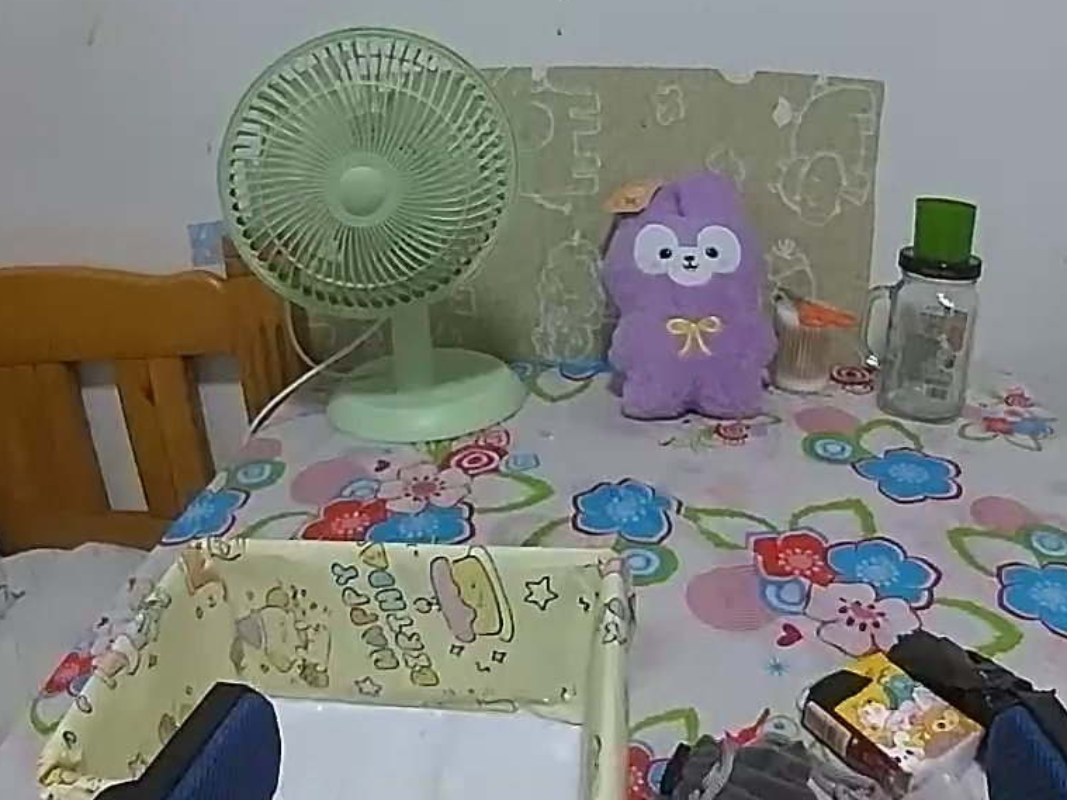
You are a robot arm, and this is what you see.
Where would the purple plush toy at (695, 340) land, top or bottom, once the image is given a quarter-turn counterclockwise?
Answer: top
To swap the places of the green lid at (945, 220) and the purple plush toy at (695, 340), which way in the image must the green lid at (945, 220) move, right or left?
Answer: left
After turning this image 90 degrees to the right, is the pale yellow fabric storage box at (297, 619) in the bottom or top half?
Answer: top
